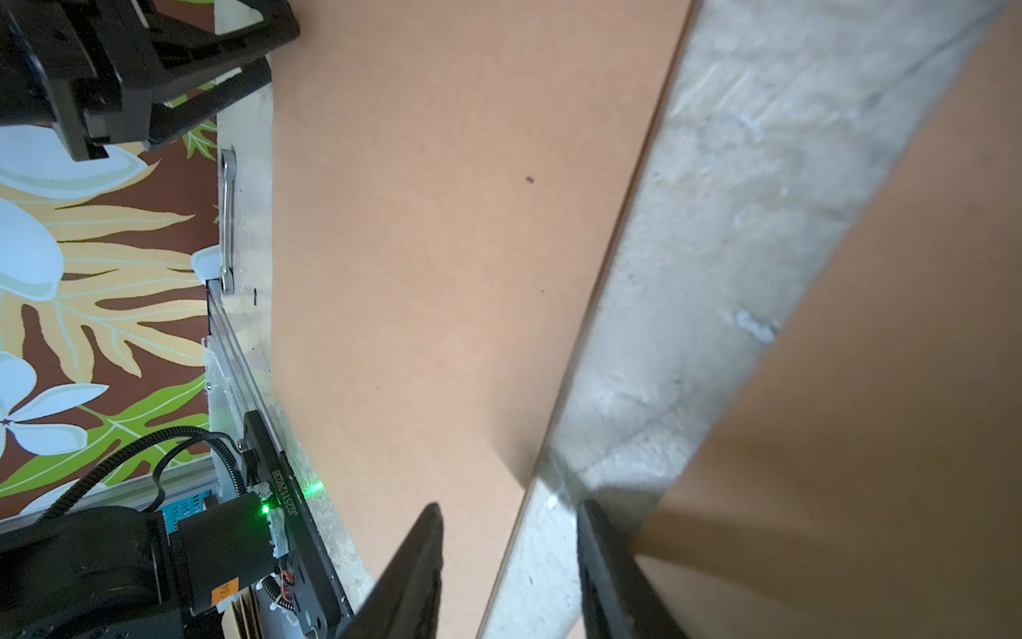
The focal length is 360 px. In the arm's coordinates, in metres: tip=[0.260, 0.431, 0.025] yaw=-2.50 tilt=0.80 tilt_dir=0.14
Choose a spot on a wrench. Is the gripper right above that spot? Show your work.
Wrench: pixel (227, 216)
Going straight down, the gripper lands at: (546, 497)
Error right in the image ≈ -0.362 m
Error up in the image ≈ 0.111 m
Image right, in the arm's axes = (cos(yaw), sin(yaw)) = (cos(-2.50), sin(-2.50)) = (-0.801, -0.598)
Image up, in the arm's axes = (-sin(yaw), cos(yaw)) = (0.598, -0.801)
Move = error right · image right + error up · image up = -0.362 · (-0.801, -0.598) + 0.111 · (0.598, -0.801) = (0.356, 0.128) m
New position = tip + move = (0.260, 0.431) + (0.356, 0.128) = (0.616, 0.559) m
Distance to move = √(0.356² + 0.128²) = 0.378 m
Lined up (within 0.02 m)? 0.378 ≥ 0.02, so no
